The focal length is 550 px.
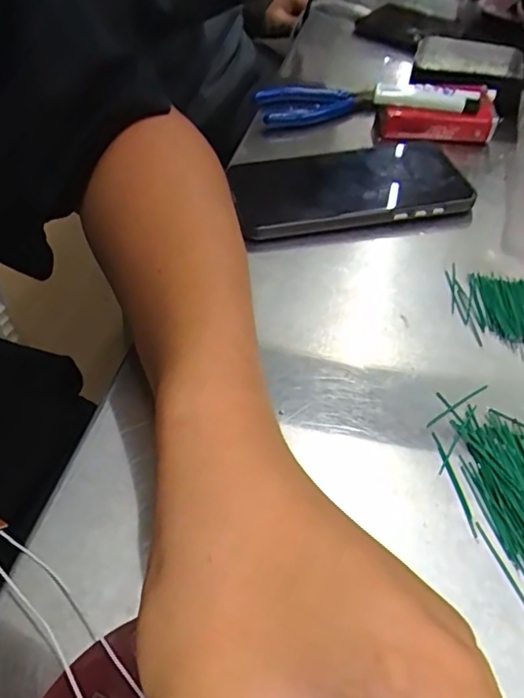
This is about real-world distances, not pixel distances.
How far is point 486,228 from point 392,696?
1.050ft

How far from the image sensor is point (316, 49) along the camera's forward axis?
0.701 meters

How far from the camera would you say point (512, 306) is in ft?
1.050

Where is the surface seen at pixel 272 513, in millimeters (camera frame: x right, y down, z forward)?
(3, 45, 153)

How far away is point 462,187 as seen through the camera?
377mm

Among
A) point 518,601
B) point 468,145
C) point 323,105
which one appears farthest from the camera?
point 323,105

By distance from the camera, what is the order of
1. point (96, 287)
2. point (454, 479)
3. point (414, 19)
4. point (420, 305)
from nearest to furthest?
point (454, 479) < point (420, 305) < point (414, 19) < point (96, 287)

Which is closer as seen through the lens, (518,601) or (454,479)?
(518,601)

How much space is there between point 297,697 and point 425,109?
1.356ft

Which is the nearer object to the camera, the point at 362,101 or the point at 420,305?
the point at 420,305

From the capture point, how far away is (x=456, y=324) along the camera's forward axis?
317mm

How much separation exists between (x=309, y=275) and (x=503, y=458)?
0.149m

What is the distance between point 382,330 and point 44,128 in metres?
0.206

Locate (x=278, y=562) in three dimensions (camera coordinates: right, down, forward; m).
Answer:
(0.004, 0.056, 0.145)

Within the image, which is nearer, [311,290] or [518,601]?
[518,601]

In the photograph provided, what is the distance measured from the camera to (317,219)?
36.1 centimetres

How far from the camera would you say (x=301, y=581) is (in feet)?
0.467

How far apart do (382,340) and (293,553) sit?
179 millimetres

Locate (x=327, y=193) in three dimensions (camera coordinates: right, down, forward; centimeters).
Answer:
(4.5, -10.7, 38.1)

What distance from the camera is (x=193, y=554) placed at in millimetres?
146

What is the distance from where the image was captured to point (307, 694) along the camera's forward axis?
13.5cm

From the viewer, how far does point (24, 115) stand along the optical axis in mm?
273

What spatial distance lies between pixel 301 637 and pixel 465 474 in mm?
147
